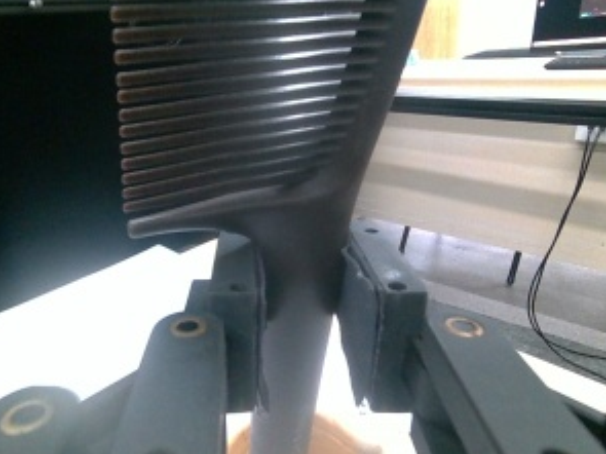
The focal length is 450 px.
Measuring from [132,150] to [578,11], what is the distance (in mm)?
1702

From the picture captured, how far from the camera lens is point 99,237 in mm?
1202

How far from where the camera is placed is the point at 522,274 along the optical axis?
1.780 metres

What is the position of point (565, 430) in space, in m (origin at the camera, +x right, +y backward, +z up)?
(0.029, -0.052, -0.023)

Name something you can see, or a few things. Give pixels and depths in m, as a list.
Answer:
- cup (337, 446): 0.192 m

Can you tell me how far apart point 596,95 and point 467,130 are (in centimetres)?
47.2

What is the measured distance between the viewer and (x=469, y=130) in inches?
53.61

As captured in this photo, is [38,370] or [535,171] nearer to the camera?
[38,370]

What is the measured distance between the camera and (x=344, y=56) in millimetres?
76

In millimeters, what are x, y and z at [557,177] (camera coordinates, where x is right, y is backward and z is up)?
(670, -1250, 131)

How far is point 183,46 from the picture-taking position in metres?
0.069

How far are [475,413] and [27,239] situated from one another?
1.229 metres

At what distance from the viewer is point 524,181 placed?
1.310m

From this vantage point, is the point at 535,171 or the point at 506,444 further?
the point at 535,171

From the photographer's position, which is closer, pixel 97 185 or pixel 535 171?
pixel 97 185

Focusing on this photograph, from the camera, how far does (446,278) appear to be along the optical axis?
177.2 centimetres

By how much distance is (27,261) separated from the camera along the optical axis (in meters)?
1.067

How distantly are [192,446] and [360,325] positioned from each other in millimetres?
44
